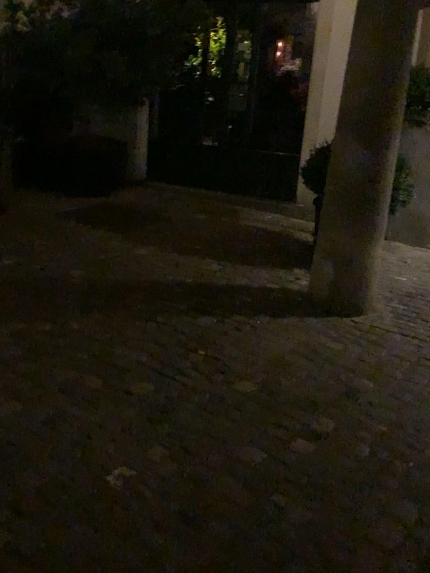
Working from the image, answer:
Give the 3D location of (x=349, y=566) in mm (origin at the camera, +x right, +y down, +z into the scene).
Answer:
(413, 859, 2111)

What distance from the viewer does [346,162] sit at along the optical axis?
4001 mm

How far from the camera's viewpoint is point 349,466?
2.63 meters

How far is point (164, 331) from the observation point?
3.62 meters

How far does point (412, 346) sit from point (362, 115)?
137 centimetres

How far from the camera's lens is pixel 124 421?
108 inches

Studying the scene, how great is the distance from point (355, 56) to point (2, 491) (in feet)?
9.86

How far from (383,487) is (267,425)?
1.77 ft

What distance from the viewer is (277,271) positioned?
190 inches

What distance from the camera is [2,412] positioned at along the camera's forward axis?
2.66 meters

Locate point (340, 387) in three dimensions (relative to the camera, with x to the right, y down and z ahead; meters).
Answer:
(0.60, 0.49, 3.26)

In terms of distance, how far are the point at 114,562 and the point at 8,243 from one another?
3205 mm

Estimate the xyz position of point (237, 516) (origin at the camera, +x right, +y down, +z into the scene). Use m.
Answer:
(0.07, 0.76, 2.26)

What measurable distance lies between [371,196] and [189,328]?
1.37 meters

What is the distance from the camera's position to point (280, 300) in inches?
167

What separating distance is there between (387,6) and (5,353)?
2.75 m

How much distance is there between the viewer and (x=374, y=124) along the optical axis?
3.89 m

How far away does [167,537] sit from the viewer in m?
2.12
